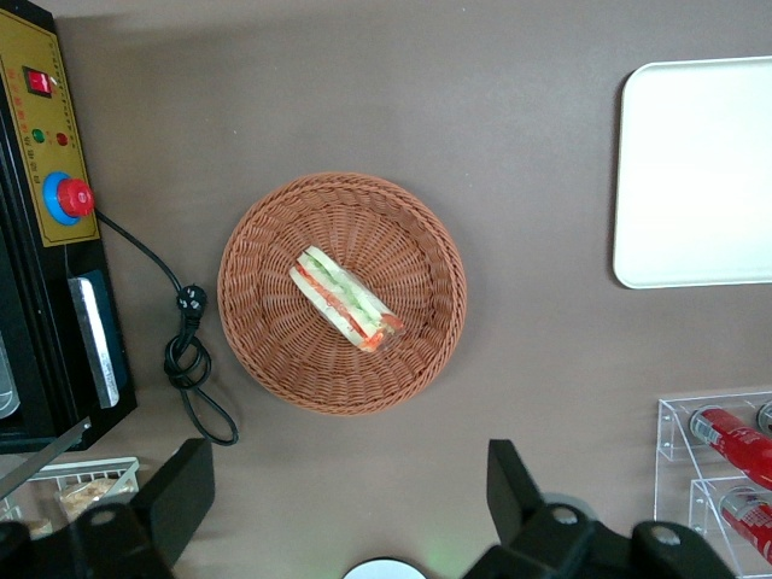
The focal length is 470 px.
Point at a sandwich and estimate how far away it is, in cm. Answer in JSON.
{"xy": [345, 299], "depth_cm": 50.5}
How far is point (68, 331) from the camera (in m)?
0.504
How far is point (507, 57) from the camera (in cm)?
54.0
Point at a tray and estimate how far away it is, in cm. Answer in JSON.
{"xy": [701, 168], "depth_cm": 56.4}
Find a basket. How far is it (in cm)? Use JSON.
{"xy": [265, 351], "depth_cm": 58.8}
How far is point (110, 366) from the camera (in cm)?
52.3
